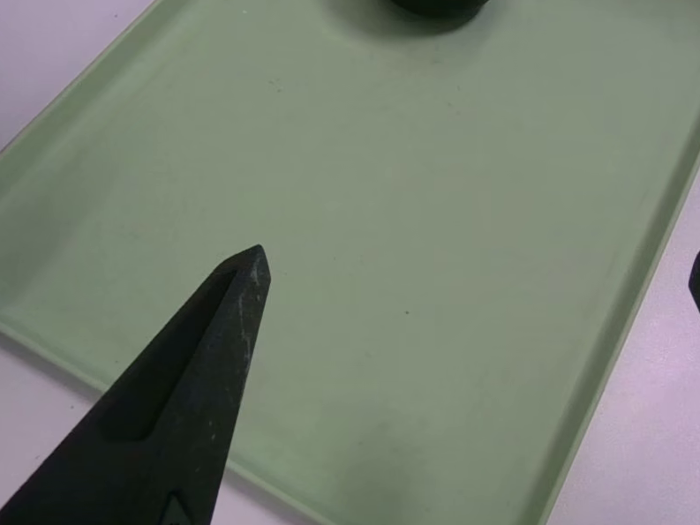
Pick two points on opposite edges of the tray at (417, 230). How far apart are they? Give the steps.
Physical size ≈ 27.2 cm
Edges: (95, 61), (641, 297)
Apparent size = √((641 − 95)² + (297 − 61)²) = 595 px
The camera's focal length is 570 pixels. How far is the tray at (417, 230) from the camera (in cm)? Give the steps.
Depth = focal length × physical size ÷ apparent size = 570 × 27.2 ÷ 595 = 26.1 cm
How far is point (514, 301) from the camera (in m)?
0.25
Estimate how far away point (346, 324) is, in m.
0.24
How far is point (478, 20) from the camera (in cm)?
30.5
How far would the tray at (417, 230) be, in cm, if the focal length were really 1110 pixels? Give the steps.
Depth = focal length × physical size ÷ apparent size = 1110 × 27.2 ÷ 595 = 50.7 cm
